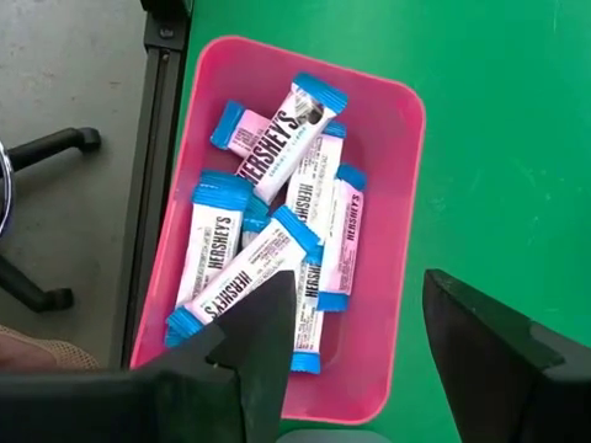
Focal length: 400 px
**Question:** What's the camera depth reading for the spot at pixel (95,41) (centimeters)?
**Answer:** Roughly 109.1 centimetres.

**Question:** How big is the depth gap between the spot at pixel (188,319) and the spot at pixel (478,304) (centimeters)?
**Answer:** By about 14.6 centimetres.

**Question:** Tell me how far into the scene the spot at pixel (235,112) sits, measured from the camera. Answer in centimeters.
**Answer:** Around 25.9 centimetres.

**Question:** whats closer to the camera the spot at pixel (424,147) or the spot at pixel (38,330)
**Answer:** The spot at pixel (424,147) is the nearer one.

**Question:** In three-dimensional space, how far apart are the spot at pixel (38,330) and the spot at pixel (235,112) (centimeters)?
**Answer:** I get 98.9 centimetres.

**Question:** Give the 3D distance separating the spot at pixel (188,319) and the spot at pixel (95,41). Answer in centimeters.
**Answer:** Best guess: 111.9 centimetres.

